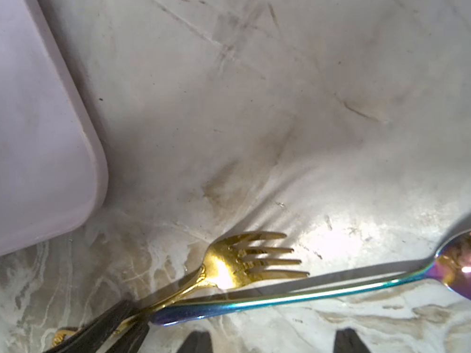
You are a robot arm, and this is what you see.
1. Turn the image upside down: which of the gold fork at (238, 260) or the teal handle at (175, 314) would now appear lower?
the gold fork
2. From the camera's view, which side of the gripper is the teal handle at (175, 314) not on, right or left?
right
